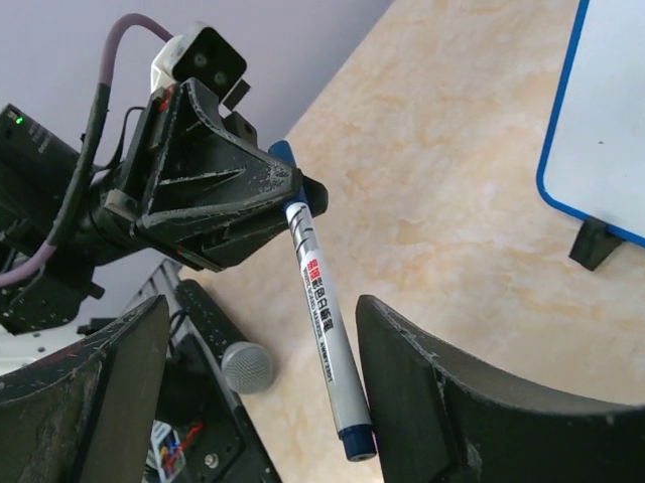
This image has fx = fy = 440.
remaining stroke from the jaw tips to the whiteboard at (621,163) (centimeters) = 13
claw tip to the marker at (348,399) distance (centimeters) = 4
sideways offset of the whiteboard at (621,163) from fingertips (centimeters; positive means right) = 22
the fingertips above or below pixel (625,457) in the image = above
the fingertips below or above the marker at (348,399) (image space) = above
